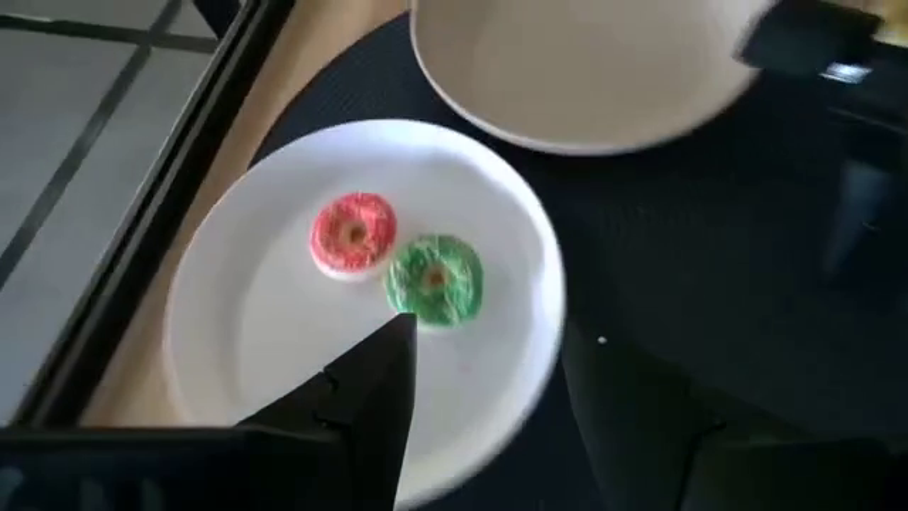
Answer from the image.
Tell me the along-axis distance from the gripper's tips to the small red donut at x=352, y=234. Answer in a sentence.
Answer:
Projected onto the approach axis, the distance from the fingertips to the small red donut at x=352, y=234 comes to 138 mm.
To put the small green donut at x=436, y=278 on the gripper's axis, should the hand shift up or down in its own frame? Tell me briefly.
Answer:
It's down in the gripper's frame.
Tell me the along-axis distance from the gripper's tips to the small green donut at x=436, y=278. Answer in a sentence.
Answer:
Projected onto the approach axis, the distance from the fingertips to the small green donut at x=436, y=278 comes to 110 mm.
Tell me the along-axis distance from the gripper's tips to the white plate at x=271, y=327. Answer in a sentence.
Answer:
Projected onto the approach axis, the distance from the fingertips to the white plate at x=271, y=327 comes to 112 mm.
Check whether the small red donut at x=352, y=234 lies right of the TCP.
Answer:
no
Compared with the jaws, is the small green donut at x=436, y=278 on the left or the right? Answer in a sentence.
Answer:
To grasp the small green donut at x=436, y=278, the jaws have to slide left.
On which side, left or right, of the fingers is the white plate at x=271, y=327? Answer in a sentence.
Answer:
In this image, the white plate at x=271, y=327 sits on the gripper's left.
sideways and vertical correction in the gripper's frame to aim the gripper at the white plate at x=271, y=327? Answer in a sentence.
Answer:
It's 106 mm to the left and 57 mm down in the gripper's frame.
